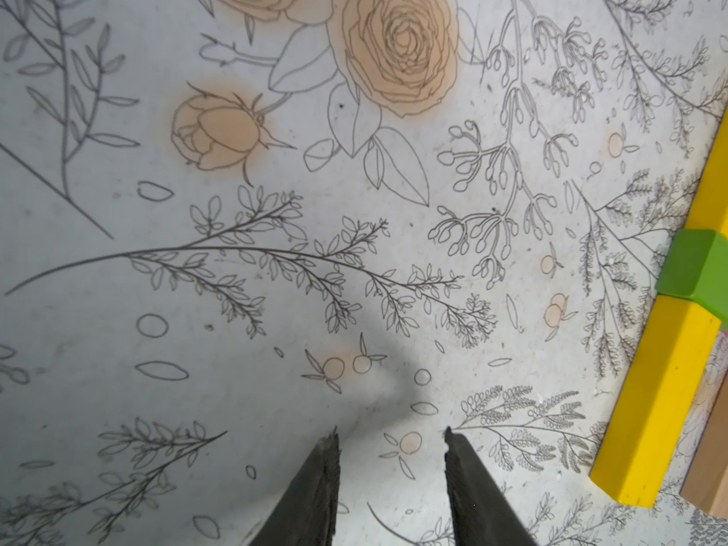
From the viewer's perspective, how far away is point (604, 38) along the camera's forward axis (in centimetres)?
10.9

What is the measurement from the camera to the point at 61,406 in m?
0.076

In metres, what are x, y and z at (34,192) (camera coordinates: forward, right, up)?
(0.070, -0.069, 0.016)

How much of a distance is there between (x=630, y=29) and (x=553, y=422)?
0.151m

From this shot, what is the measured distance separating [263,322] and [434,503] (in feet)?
0.302

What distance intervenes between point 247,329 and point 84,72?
0.063 m

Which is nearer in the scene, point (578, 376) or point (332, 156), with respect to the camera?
point (332, 156)

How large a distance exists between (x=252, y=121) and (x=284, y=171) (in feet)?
0.043

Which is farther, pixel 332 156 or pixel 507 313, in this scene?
pixel 507 313

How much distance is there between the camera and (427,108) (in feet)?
0.304

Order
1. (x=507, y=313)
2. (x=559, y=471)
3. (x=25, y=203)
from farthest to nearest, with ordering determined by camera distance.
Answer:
(x=559, y=471)
(x=507, y=313)
(x=25, y=203)

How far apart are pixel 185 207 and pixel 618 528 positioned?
0.242 m

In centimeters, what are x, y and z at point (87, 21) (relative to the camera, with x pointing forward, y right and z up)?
(6.9, -5.8, 4.9)

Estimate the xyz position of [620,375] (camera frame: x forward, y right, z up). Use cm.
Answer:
(13.8, 12.2, -4.6)

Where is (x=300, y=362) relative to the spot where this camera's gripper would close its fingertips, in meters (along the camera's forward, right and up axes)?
(-0.003, -0.025, 0.026)

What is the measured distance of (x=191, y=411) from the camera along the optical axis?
85 mm

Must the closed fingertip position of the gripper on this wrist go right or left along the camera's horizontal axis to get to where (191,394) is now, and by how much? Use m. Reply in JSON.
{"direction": "left", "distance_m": 0.052}

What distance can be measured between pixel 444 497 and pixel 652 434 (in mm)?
98

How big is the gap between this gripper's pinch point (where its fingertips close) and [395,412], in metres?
0.011

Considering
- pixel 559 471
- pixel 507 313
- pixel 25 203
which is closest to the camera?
pixel 25 203

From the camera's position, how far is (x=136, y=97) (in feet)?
0.238

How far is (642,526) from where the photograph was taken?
0.530ft

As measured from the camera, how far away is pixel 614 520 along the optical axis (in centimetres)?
15.2

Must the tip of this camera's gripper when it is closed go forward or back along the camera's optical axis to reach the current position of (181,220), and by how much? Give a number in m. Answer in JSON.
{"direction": "back", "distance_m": 0.017}

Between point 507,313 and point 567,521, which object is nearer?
point 507,313

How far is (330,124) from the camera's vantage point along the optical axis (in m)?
0.085

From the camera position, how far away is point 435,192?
0.097 m
